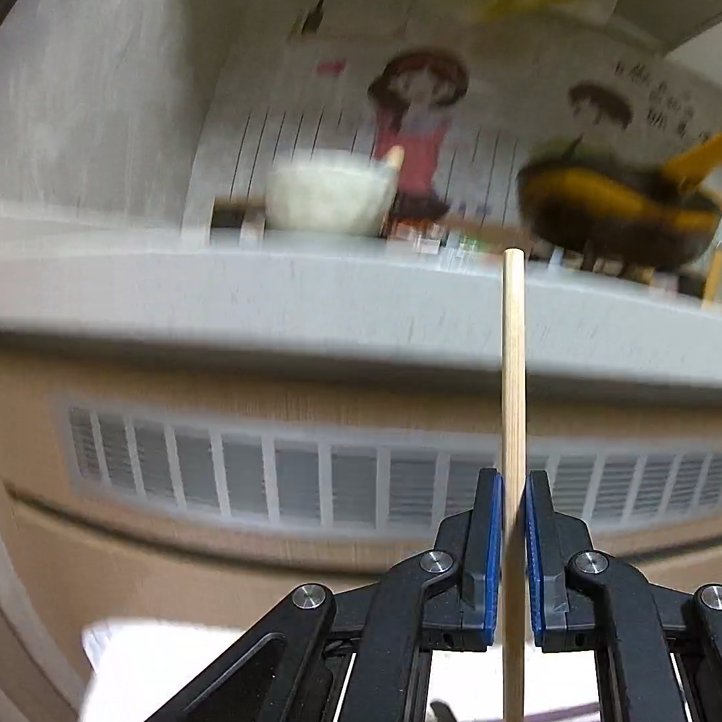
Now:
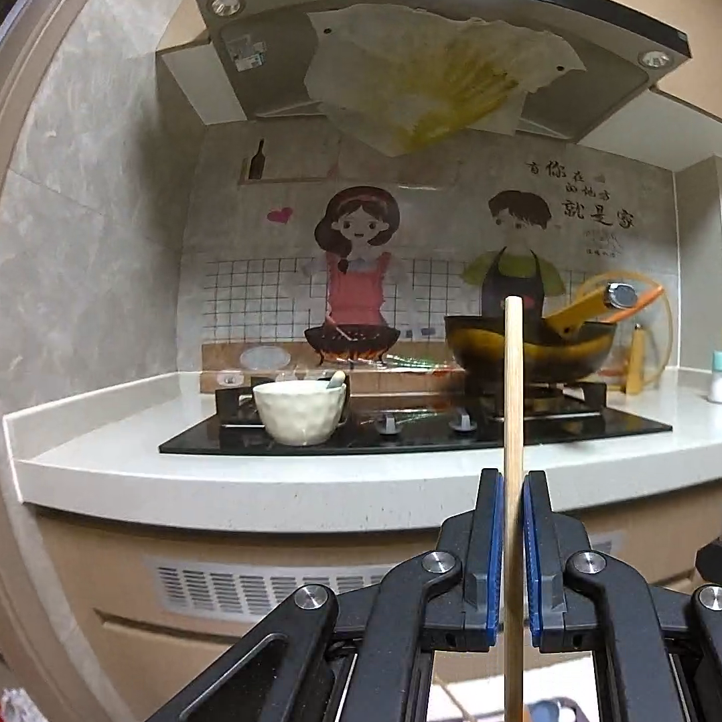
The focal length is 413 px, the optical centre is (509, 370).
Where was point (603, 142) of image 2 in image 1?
[691, 60]
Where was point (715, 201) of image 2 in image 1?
out of view
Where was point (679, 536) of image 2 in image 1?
out of view
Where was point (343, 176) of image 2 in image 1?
[410, 39]
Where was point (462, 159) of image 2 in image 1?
[543, 43]
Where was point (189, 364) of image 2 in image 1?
[196, 219]
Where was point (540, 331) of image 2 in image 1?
[653, 182]
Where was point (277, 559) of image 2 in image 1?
[239, 409]
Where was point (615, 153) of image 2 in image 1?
[703, 75]
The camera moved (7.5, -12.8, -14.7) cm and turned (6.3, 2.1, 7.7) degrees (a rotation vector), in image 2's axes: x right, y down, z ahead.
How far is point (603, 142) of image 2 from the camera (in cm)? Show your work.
In image 1: (691, 60)
Lens distortion: too large to triangulate
Depth by eye ≈ 101.2 cm
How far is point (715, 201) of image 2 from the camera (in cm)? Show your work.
In image 1: out of view, so can't triangulate
Depth by eye ≈ 101.2 cm
